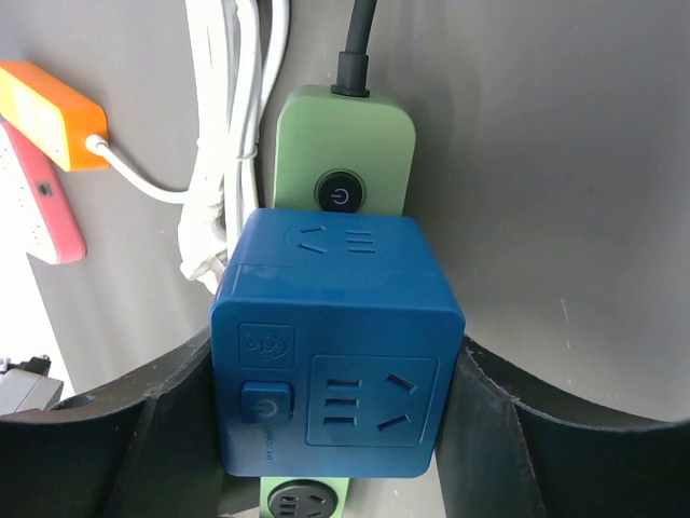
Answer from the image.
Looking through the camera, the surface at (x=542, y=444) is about 6.0 centimetres away.
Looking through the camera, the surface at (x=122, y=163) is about 31.2 centimetres away.
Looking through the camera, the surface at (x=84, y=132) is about 32.0 centimetres away.
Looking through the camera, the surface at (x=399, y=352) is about 9.9 centimetres away.
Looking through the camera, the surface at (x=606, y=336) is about 13.6 centimetres away.
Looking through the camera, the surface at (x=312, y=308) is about 9.4 centimetres away.
